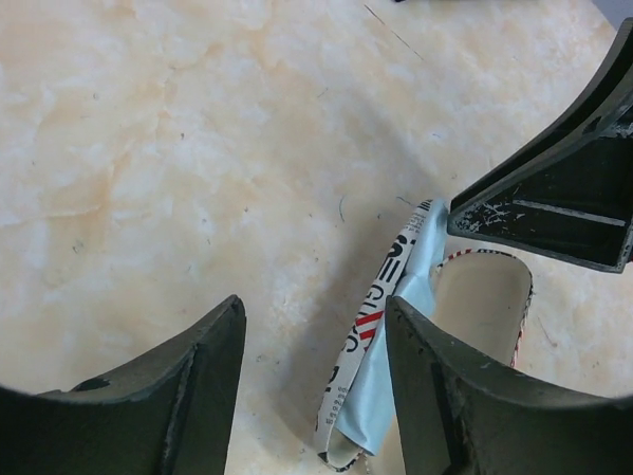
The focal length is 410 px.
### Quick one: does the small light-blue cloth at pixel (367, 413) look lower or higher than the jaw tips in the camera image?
Lower.

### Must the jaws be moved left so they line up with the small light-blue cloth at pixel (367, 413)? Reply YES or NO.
NO.

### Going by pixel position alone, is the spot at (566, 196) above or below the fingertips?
Above.

